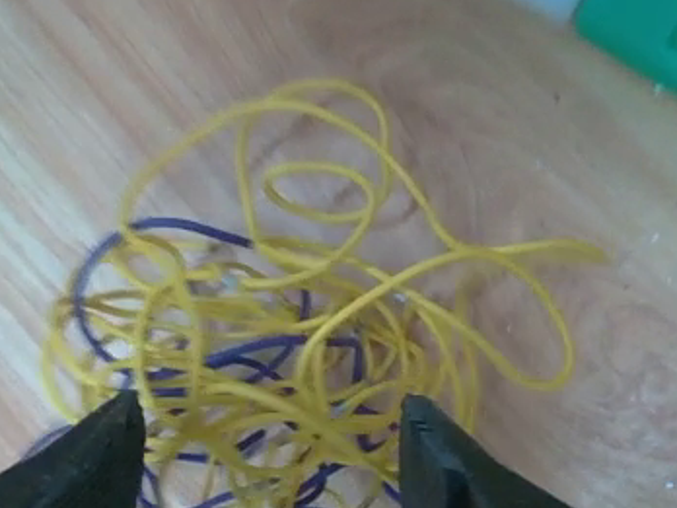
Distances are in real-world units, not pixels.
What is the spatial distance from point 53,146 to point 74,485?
0.13 m

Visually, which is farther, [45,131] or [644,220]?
[45,131]

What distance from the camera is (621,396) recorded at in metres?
0.18

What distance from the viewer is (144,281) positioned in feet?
0.65

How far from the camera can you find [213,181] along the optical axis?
0.20m

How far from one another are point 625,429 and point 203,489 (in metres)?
0.10

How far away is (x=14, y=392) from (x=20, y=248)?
0.121 feet

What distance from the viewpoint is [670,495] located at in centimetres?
17.9

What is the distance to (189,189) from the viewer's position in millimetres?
200

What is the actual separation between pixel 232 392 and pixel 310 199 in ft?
0.17

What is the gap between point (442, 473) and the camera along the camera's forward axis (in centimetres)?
10.1

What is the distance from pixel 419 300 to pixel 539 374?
3.1cm

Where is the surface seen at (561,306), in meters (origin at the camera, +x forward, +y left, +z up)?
(0.184, -0.048, -0.012)

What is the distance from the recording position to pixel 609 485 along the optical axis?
182 millimetres

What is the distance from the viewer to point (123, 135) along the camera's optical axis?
203 mm

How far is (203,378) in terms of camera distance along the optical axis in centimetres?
16.2

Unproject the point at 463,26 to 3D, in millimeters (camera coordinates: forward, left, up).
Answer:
(187, -27, 50)

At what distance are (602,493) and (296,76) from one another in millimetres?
115

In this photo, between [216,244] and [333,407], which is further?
[216,244]

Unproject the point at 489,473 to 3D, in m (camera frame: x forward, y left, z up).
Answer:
(0.103, -0.019, -0.027)

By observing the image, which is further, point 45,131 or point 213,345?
point 45,131
